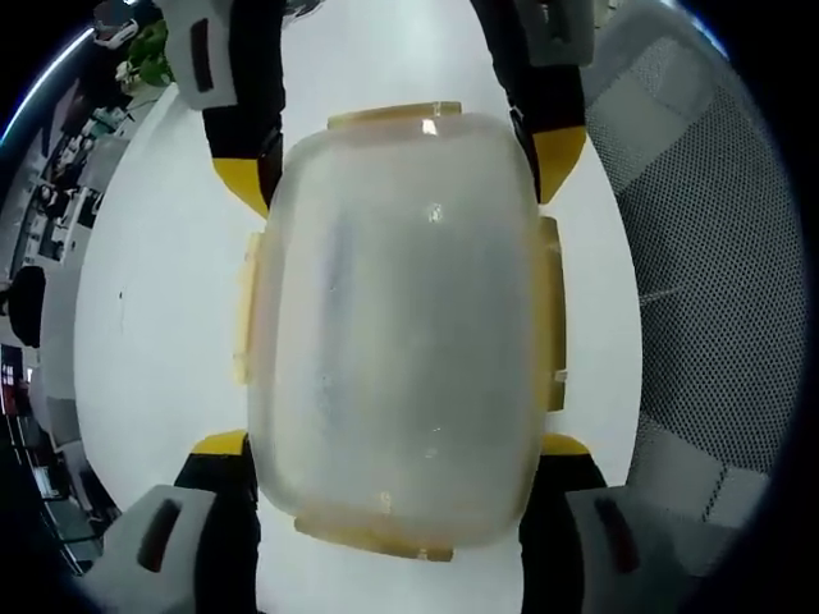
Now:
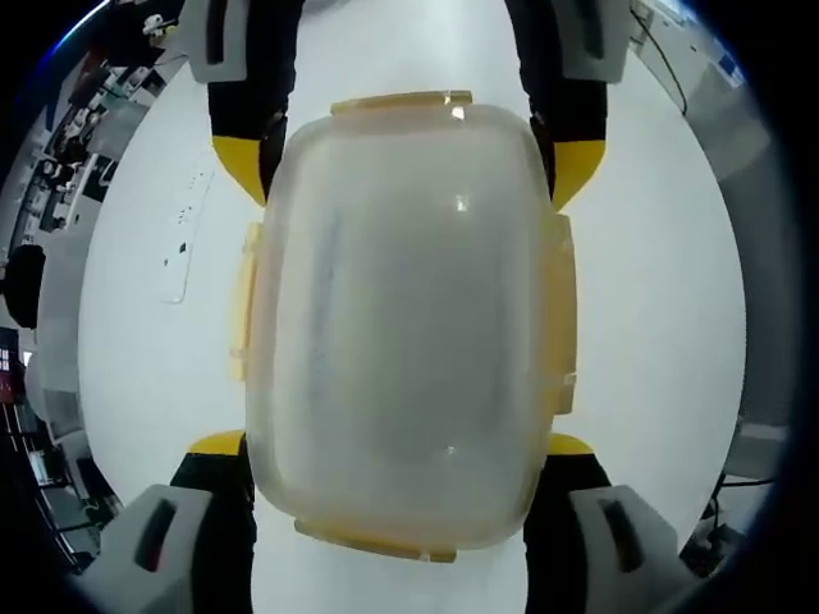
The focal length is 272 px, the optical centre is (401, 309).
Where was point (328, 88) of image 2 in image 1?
[188, 172]
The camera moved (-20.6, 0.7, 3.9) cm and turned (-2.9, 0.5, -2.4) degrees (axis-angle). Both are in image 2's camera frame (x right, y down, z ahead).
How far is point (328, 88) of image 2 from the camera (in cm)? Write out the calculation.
In image 1: (188, 172)
Lens distortion: too large to triangulate
Estimated depth ≈ 19.1 cm
